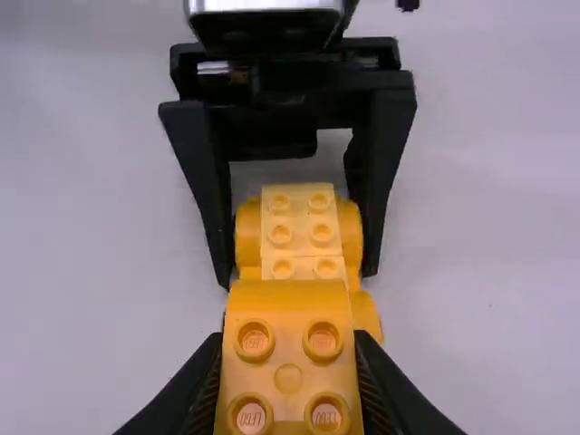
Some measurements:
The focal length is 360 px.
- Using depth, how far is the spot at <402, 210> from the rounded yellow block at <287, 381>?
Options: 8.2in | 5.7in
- 5.7in
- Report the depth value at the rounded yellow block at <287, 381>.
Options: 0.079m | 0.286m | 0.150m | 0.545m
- 0.079m
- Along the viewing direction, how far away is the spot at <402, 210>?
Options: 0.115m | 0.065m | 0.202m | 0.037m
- 0.202m
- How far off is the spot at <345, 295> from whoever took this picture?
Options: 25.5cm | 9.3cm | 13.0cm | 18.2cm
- 9.3cm
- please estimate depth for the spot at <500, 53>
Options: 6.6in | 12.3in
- 12.3in
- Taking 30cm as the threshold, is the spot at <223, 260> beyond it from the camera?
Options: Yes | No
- No
